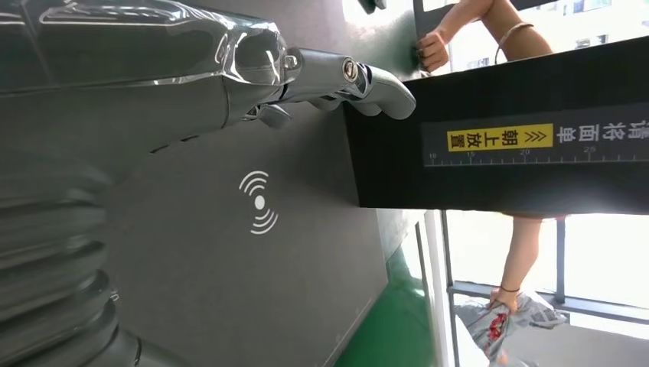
Tell me the distance from the camera to the point at (164, 340). Reply in plain English.
Answer: The point at (164, 340) sits 188 mm from the camera.
